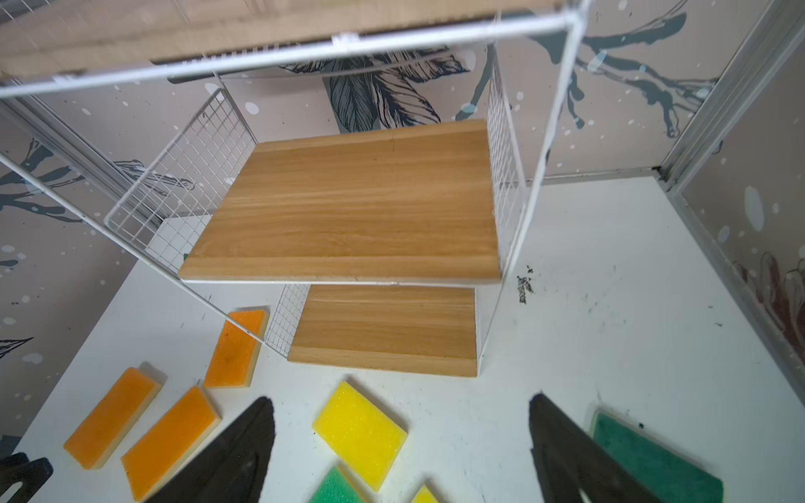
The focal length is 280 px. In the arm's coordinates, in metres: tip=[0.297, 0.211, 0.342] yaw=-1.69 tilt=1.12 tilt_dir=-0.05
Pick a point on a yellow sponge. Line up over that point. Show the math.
Yellow sponge: at (364, 437)
Going straight down, the gripper lands at: (439, 458)
Error right in the picture: about -0.093 m
Error up in the picture: about 0.022 m
Picture right, in the arm's axes = (cos(yaw), sin(yaw)) = (cos(-1.69), sin(-1.69)) = (-0.119, -0.993)
Picture up, in the arm's axes = (-sin(yaw), cos(yaw)) = (0.993, -0.119)
Move = error right * picture right + error up * picture up = -0.093 * (-0.119, -0.993) + 0.022 * (0.993, -0.119) = (0.033, 0.090) m
Target = tip + move = (0.297, 0.211) + (0.033, 0.090) = (0.330, 0.301) m
Length of the move = sqrt(0.033^2 + 0.090^2) = 0.096 m
Lined up to begin with (within 0.02 m)? 0.096 >= 0.02, so no
